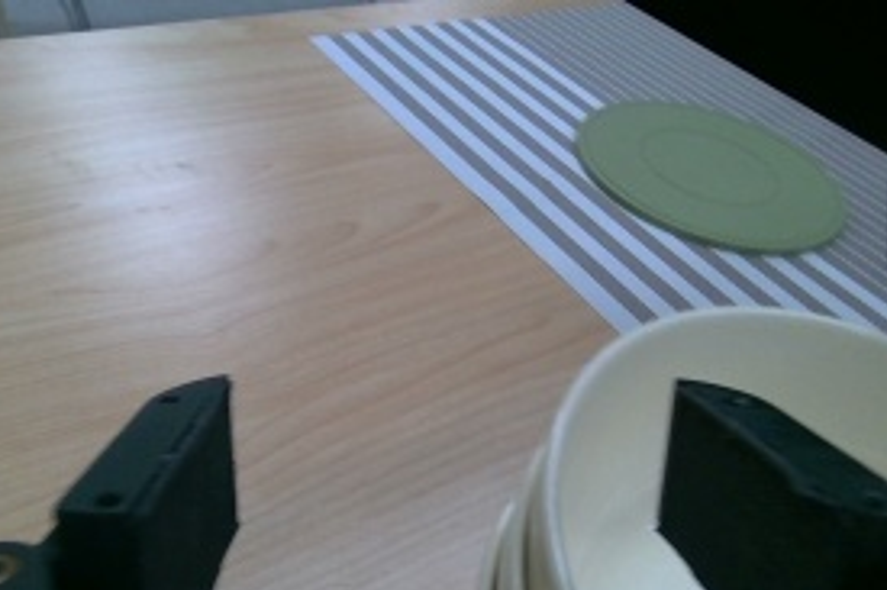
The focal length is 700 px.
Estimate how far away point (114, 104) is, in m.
0.391
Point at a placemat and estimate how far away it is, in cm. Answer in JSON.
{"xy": [488, 85], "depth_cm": 46.3}
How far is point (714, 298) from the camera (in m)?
0.339
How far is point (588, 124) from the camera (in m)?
0.434
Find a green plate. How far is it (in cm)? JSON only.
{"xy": [691, 166], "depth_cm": 41.5}
